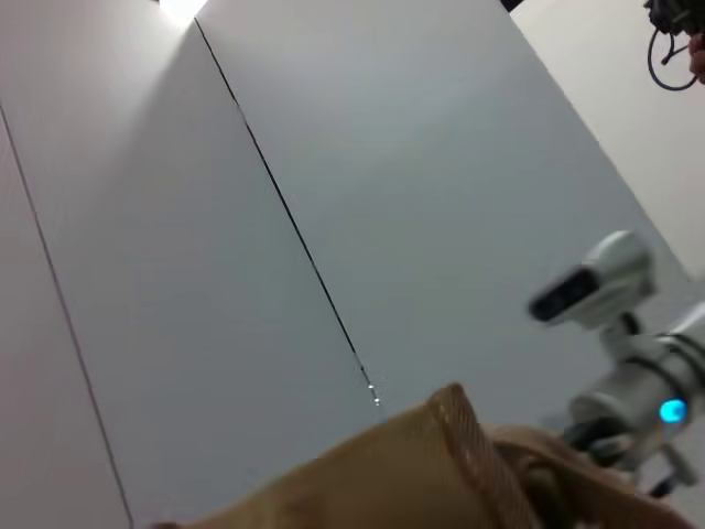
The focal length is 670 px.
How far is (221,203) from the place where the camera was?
0.937m

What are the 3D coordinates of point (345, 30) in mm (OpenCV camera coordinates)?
(0, -357, 1009)

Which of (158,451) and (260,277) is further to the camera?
(260,277)

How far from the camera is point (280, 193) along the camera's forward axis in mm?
1031

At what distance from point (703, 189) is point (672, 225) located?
11.9 centimetres

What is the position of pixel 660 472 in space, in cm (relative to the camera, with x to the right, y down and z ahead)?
(32.6, 21.1, 70.1)

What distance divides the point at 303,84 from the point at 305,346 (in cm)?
41.2

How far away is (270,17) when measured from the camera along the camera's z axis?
42.97 inches

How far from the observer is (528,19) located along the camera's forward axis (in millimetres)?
2116

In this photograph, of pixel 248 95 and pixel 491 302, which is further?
pixel 248 95

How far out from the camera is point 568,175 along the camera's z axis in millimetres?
801

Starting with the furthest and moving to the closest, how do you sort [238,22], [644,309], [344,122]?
[238,22] > [344,122] > [644,309]

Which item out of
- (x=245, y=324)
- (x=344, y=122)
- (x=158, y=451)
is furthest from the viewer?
(x=344, y=122)

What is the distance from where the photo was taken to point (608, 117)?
6.366 feet

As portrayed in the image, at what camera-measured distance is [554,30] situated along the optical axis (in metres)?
2.060

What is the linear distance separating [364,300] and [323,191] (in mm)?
180

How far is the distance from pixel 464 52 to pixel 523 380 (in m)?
0.437

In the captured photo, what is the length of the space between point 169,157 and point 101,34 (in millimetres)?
191

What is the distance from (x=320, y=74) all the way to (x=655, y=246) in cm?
54.3

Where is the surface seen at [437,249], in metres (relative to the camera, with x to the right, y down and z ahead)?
(0.121, -0.025, 0.877)

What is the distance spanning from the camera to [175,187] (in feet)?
2.793

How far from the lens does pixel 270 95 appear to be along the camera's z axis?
3.508 feet
